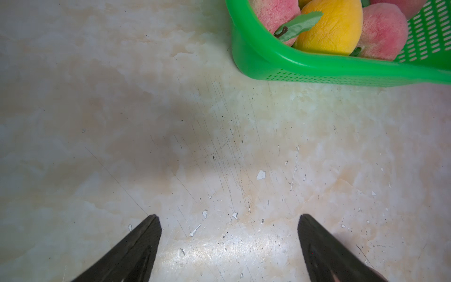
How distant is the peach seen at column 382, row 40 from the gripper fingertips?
about 26.5 centimeters

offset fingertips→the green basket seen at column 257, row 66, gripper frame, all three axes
3.1 centimeters right, 7.5 centimeters up, 11.1 centimeters forward

